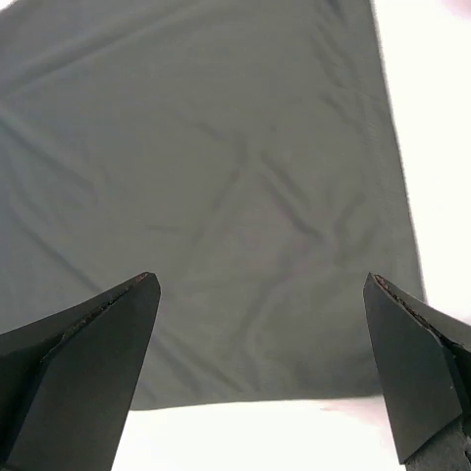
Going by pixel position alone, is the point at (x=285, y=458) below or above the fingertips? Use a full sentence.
In the camera image, the point at (x=285, y=458) is below the fingertips.
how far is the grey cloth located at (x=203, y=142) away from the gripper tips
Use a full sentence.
Distance from the claw tips to the grey cloth located at (x=203, y=142) is estimated at 20.2 cm.
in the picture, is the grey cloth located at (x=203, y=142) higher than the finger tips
Yes.
